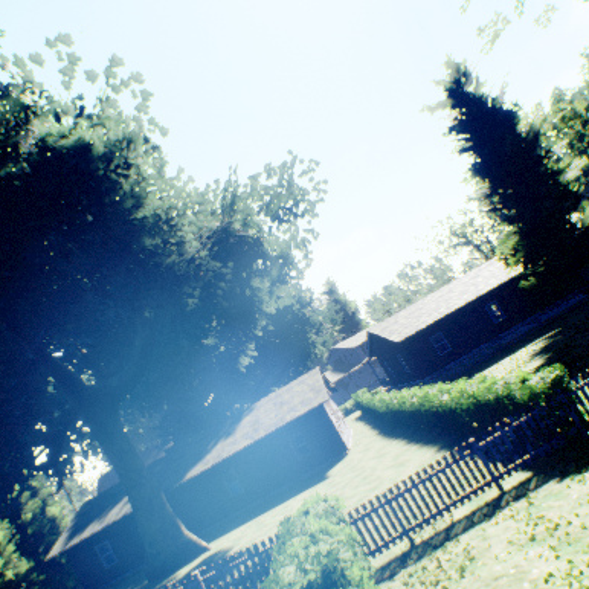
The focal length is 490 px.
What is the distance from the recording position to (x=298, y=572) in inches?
262

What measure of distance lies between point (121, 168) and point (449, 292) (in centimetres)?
3042

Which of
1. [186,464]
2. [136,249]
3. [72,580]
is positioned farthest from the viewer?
[72,580]

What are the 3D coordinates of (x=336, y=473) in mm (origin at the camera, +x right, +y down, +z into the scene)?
(2204, 9665, 25345)

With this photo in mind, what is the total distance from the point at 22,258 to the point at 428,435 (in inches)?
748

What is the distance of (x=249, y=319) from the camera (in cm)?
2914

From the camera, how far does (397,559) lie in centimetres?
1088

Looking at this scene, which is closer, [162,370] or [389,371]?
[162,370]

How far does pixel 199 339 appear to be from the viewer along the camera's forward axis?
26.3 m

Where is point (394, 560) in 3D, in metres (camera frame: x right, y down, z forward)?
(2.31, 6.22, 10.88)

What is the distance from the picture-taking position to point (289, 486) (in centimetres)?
2994

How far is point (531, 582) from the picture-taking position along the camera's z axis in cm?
746

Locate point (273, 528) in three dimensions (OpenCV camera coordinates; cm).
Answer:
(-94, 1044, 2067)

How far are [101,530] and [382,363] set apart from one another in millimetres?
28044

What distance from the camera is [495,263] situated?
43.4 m

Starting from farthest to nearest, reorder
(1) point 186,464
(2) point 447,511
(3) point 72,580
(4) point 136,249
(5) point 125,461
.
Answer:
(3) point 72,580
(1) point 186,464
(5) point 125,461
(4) point 136,249
(2) point 447,511

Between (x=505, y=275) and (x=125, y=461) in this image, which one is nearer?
(x=125, y=461)

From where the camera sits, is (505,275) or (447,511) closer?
(447,511)

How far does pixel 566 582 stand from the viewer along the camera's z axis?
23.1ft

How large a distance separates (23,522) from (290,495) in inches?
1120

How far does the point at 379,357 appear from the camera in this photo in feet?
153

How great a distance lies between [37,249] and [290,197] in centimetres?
1233

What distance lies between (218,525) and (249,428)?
6.46m
